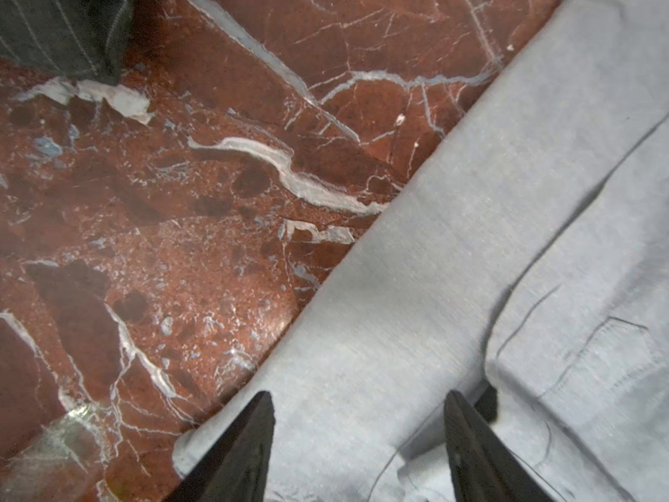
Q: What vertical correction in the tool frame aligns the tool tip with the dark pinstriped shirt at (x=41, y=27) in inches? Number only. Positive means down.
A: -4.1
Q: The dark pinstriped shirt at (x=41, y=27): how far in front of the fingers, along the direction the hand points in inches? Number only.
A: 2.0
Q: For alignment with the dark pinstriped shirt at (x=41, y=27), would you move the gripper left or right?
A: left
